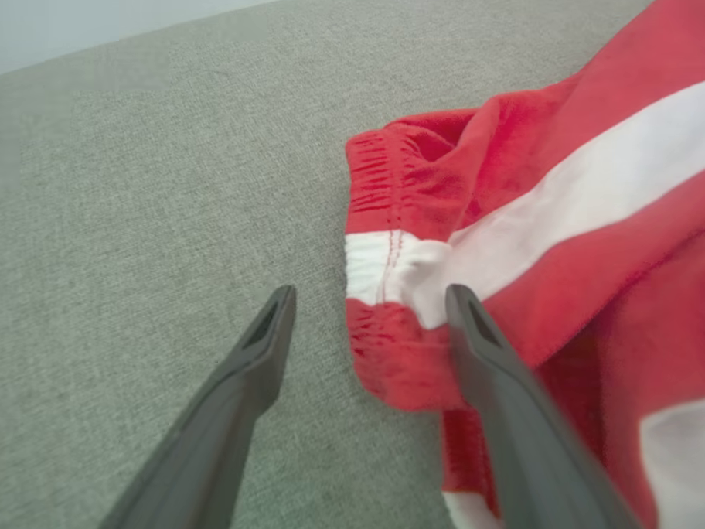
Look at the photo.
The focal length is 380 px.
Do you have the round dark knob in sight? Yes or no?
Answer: No.
